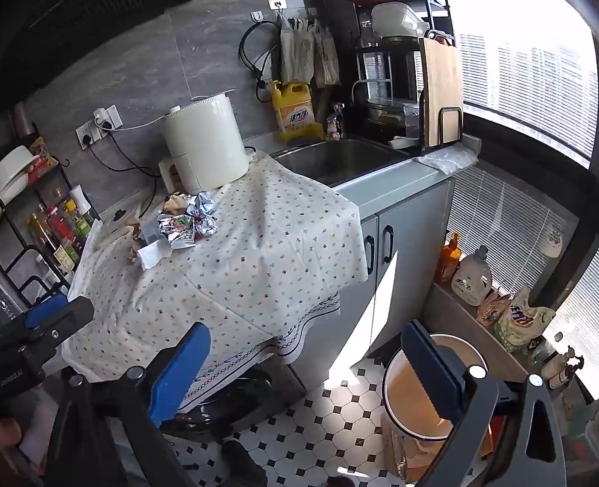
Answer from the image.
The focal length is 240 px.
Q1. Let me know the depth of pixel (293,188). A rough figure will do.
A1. 0.54m

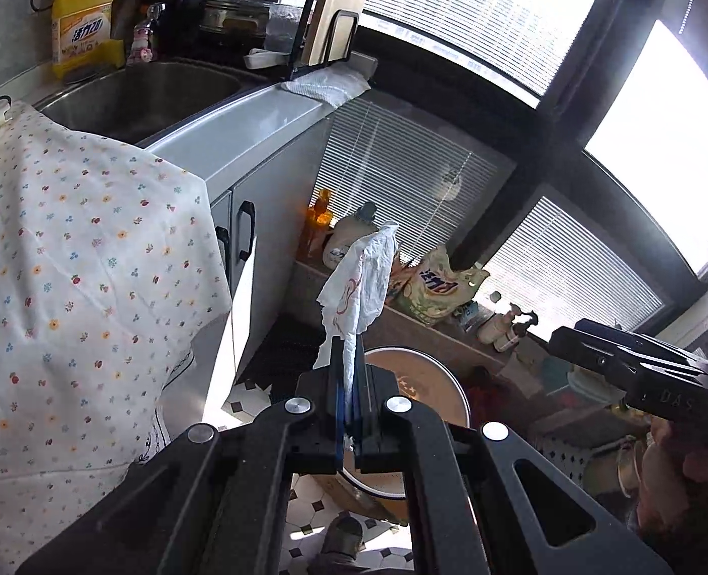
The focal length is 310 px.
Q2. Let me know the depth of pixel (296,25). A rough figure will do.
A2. 0.37m

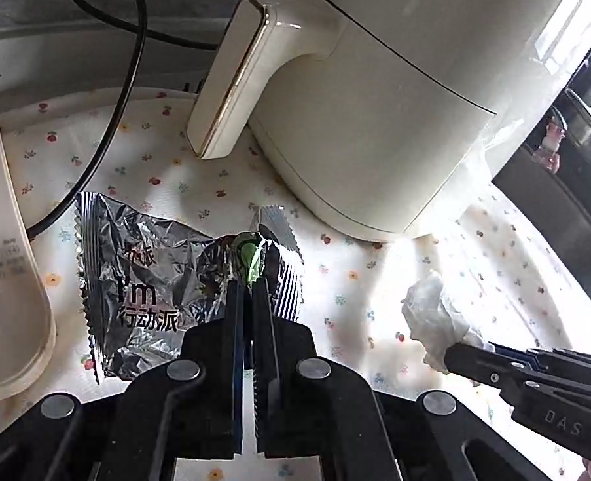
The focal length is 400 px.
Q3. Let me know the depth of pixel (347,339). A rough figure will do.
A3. 0.24m

